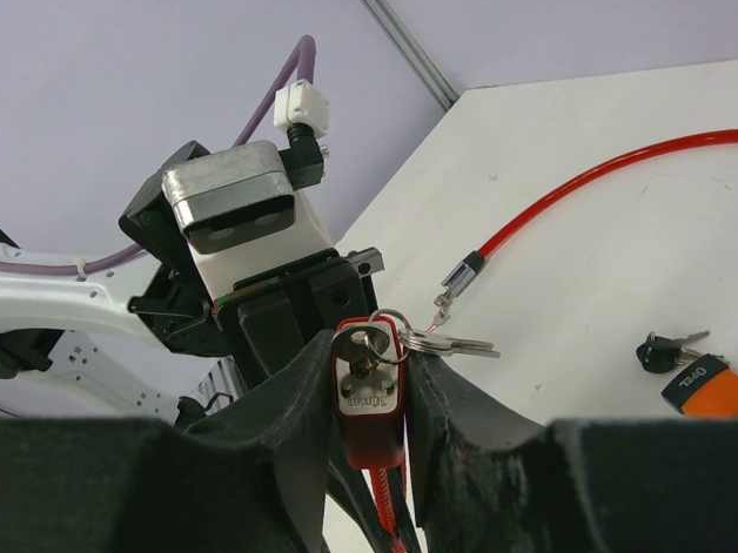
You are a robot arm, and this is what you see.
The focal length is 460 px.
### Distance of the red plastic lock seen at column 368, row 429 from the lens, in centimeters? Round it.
about 12 cm

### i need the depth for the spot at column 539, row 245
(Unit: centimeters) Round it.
about 54 cm

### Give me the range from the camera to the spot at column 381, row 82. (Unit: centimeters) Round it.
about 93 cm

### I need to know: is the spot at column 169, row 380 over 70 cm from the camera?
yes

